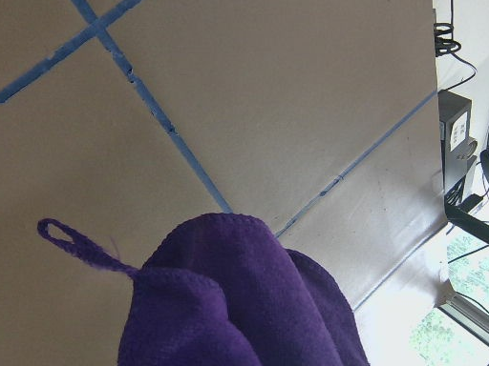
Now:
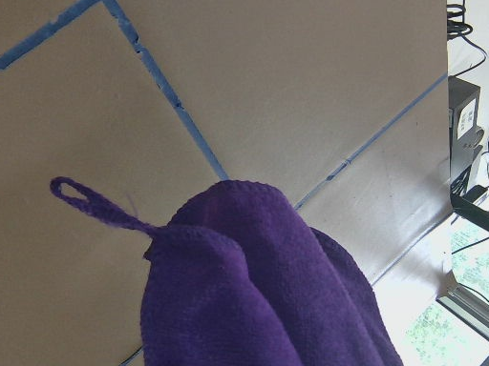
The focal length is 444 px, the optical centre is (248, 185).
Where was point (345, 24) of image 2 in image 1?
[333, 47]
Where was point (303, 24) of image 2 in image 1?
[292, 49]
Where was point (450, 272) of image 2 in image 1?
[447, 280]
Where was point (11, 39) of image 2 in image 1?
[10, 75]
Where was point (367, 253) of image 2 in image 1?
[362, 264]
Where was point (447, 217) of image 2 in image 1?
[442, 228]
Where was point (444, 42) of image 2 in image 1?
[432, 60]
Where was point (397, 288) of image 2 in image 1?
[395, 297]
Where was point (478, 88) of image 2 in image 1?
[469, 101]
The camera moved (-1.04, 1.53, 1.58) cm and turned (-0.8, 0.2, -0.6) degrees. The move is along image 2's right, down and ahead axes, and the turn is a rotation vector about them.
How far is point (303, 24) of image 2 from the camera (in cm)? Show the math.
Same point in image 1: (292, 49)
Lens distortion: small
Corrected for the turn = (292, 49) rotated by (0.8, -0.2, 0.6) degrees = (292, 43)
Disparity in y = 43 - 24 = 19 px
Pixels from centre = 43 - 185 = -142 px
Depth = (focal length * move down - pixels from centre * move ahead) / disparity = (444 * 1.53 - (-142) * 1.58) / 19 = (679.32 - (-224.36)) / 19 = 903.68 / 19 = 47.6 cm
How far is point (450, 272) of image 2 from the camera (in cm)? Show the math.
Same point in image 1: (447, 280)
Lens distortion: small
Corrected for the turn = (447, 280) rotated by (0.8, -0.2, 0.6) degrees = (444, 275)
Disparity in x = 444 - 450 = -6 px, too small to triangulate
Depth by eye: about 125.4 cm
